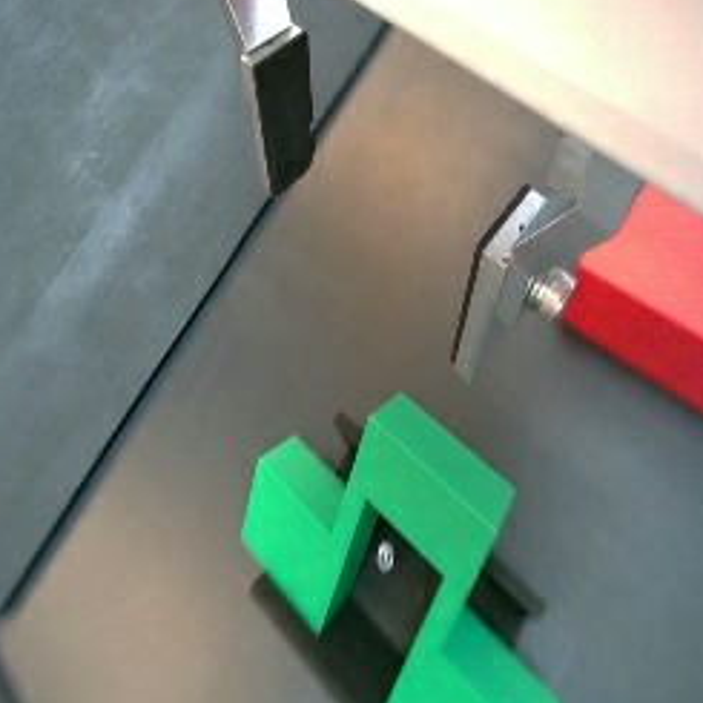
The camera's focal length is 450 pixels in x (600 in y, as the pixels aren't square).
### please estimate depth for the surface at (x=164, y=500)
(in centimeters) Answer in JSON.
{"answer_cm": 30.3}

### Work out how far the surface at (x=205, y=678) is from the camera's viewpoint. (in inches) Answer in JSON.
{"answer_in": 10.4}

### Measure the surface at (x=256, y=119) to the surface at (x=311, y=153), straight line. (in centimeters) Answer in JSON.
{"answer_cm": 2.6}

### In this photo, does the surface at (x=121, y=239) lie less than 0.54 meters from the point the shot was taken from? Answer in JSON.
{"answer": true}

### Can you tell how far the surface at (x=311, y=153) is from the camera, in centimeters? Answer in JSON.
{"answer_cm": 16.5}

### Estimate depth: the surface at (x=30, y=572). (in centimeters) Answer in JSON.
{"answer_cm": 30.8}

